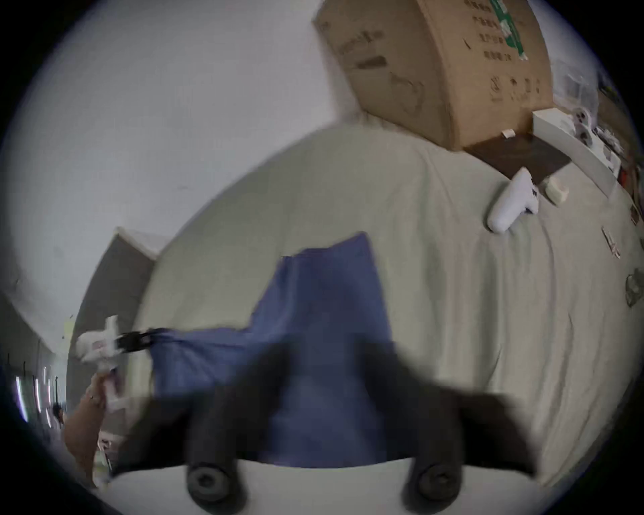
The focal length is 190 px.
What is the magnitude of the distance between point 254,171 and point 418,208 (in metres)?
0.718

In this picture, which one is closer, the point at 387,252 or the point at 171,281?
the point at 387,252

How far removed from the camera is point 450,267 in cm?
18.6

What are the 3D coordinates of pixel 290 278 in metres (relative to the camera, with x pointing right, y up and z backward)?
(-0.042, -0.029, -0.257)

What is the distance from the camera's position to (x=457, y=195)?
0.759ft

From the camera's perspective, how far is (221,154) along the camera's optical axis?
71.5 cm

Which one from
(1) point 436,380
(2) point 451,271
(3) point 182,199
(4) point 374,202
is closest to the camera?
(1) point 436,380

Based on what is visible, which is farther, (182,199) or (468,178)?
(182,199)

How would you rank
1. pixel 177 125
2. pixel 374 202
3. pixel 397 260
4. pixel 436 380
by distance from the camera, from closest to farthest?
pixel 436 380
pixel 397 260
pixel 374 202
pixel 177 125

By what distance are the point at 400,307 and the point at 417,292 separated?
0.026 metres

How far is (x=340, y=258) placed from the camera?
246 mm

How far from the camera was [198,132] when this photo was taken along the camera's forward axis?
1.990 ft

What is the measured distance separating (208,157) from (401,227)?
35.12 inches

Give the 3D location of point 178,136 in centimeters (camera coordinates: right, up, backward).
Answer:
(-64.8, 54.7, -58.0)

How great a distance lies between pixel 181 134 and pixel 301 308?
934 millimetres

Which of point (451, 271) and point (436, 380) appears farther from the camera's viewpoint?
point (451, 271)

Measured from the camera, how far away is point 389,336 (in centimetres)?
17.8

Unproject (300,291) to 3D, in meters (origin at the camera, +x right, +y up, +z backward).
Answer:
(-0.028, -0.043, -0.239)

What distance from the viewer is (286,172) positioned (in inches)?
21.48

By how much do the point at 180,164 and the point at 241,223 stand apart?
2.021 ft

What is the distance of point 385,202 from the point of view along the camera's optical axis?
0.287 meters

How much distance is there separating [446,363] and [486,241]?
152 millimetres

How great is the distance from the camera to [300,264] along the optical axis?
0.265m
